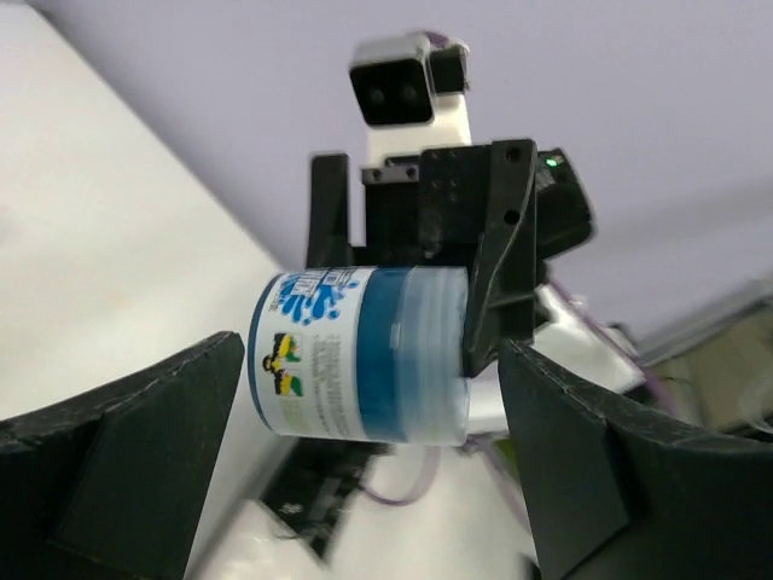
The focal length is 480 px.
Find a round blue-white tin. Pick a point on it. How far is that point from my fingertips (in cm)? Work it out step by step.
Where the fingertips would meet: pixel (367, 347), depth ≈ 14.9 cm
Round blue-white tin: pixel (355, 347), depth ≈ 16.3 cm
Ahead = object depth − fingertip depth = 16.3 − 14.9 = 1.4 cm
Right of the fingertips ≈ -0.4 cm
Down from the fingertips ≈ 0.1 cm
Distance = √(ahead² + right² + down²) = √(1.4² + (-0.4)² + 0.1²) = 1.5 cm
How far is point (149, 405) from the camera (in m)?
0.094
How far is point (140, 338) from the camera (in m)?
0.536
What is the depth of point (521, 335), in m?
0.236
